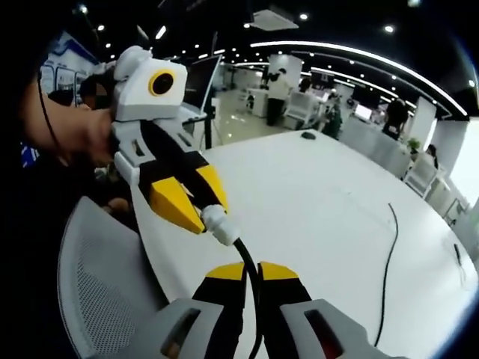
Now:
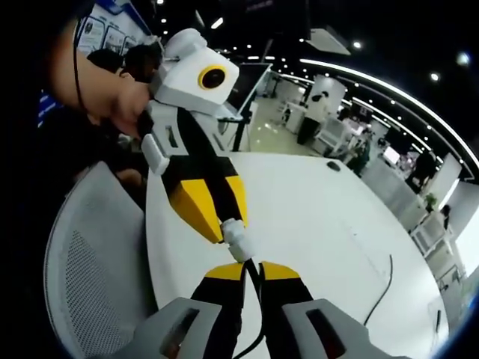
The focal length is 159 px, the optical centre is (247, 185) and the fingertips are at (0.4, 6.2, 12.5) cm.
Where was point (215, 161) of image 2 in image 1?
[184, 157]
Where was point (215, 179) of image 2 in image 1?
[185, 174]
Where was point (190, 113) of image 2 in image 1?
[152, 122]
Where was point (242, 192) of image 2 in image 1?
[217, 179]
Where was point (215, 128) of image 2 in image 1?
[179, 129]
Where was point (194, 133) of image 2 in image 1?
[159, 138]
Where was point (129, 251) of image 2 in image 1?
[135, 274]
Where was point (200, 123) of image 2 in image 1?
[163, 128]
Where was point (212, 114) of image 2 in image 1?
[173, 117]
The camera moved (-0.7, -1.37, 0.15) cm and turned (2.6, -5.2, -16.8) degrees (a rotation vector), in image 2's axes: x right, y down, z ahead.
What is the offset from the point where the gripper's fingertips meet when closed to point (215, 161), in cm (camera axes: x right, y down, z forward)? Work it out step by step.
In image 1: (184, 157)
Lens distortion: too large to triangulate
Estimated depth ≈ 13.3 cm
Right of the camera = (x - centre x) * depth / focal length = (215 - 247) * 13.3 / 159 = -2.7 cm
Down from the camera = (y - centre y) * depth / focal length = (161 - 185) * 13.3 / 159 = -2.0 cm
From the fingertips = (right, down, depth) - fingertips = (-2.7, -2.0, 13.3) - (0.4, 6.2, 12.5) = (-3.1, -8.2, 0.8) cm
Between the fingers? no
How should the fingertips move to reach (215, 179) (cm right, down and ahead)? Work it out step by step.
In image 1: (185, 174)
Lens distortion: too large to triangulate
Estimated depth ≈ 13.1 cm
Right of the camera = (x - centre x) * depth / focal length = (215 - 247) * 13.1 / 159 = -2.6 cm
Down from the camera = (y - centre y) * depth / focal length = (179 - 185) * 13.1 / 159 = -0.5 cm
From the fingertips = (right, down, depth) - fingertips = (-2.6, -0.5, 13.1) - (0.4, 6.2, 12.5) = (-3.0, -6.7, 0.6) cm
Between the fingers? no
